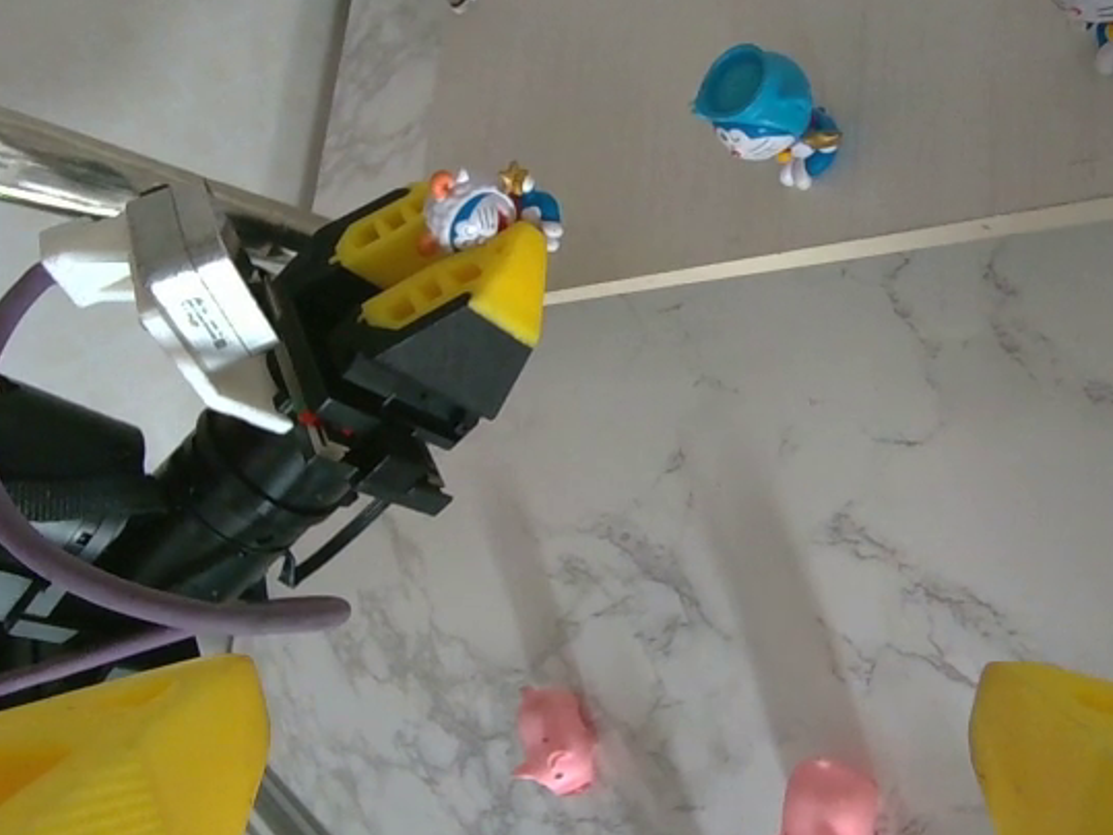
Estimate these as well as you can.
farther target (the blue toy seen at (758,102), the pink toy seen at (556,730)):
The pink toy
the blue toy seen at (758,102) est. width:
2.8 centimetres
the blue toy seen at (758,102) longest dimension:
4.7 centimetres
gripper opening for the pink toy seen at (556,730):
3.2 centimetres
